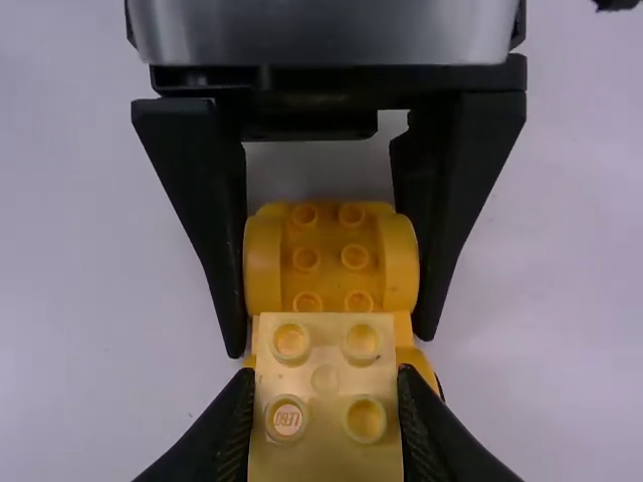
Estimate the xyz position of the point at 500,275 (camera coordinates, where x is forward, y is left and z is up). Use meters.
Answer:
(0.157, -0.071, -0.012)

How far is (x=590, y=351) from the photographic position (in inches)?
5.77

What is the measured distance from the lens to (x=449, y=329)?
0.15 metres

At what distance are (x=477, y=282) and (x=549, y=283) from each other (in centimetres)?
3.0

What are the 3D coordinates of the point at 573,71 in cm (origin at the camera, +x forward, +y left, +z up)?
(20.8, -13.3, 9.3)

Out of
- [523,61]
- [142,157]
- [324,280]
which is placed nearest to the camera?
[523,61]

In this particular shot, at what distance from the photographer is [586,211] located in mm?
172

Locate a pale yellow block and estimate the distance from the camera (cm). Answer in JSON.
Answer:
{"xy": [325, 381], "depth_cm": 8.9}

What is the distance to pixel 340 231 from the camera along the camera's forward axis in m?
0.13

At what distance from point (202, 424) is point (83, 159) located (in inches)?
5.87

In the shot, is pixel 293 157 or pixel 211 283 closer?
pixel 211 283

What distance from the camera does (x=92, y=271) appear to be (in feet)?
0.49

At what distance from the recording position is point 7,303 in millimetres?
143

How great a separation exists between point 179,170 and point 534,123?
0.17 m

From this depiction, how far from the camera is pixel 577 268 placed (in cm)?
16.0

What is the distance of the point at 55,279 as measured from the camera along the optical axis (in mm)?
147

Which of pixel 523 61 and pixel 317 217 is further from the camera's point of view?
pixel 317 217

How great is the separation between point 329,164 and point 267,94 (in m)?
0.08
